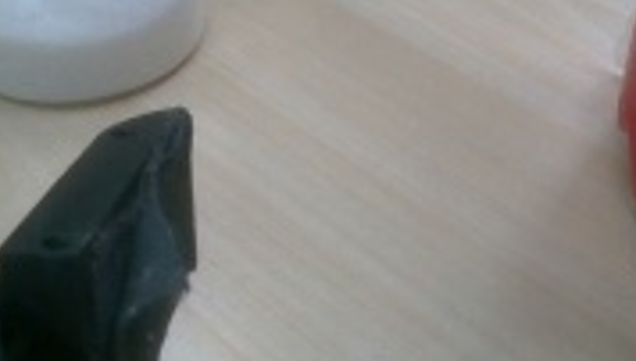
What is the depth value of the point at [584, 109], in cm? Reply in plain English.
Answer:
From where the picture was taken, the point at [584, 109] is about 23.7 centimetres away.
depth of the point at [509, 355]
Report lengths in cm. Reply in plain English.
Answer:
From the viewpoint of this photo, the point at [509, 355] is 18.1 centimetres away.
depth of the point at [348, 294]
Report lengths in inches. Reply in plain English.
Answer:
The distance between the lens and the point at [348, 294] is 7.5 inches.
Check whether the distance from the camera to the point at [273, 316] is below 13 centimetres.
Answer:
No.
